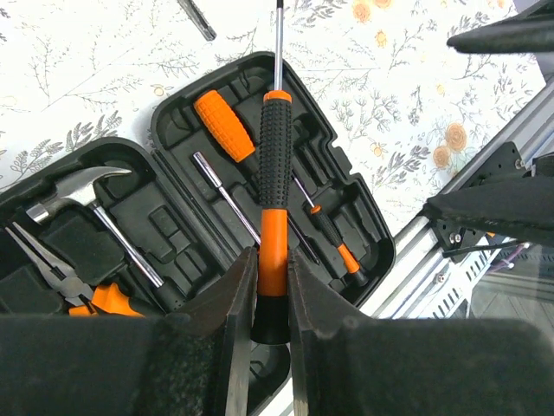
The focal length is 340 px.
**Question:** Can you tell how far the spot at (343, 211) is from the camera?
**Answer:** 34.3 cm.

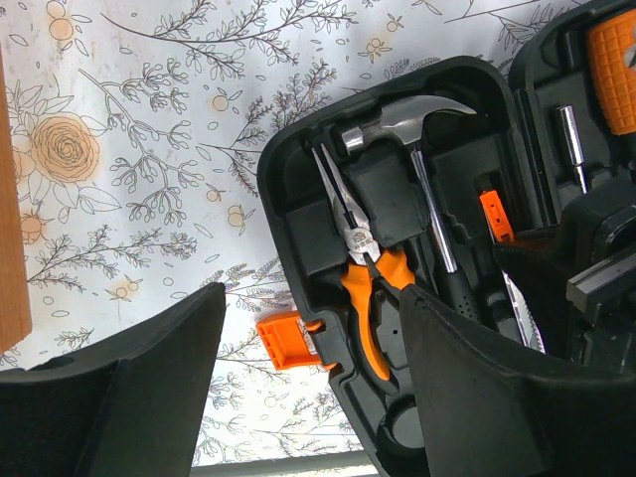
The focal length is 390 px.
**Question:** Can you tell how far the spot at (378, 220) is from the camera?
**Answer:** 21.8 cm.

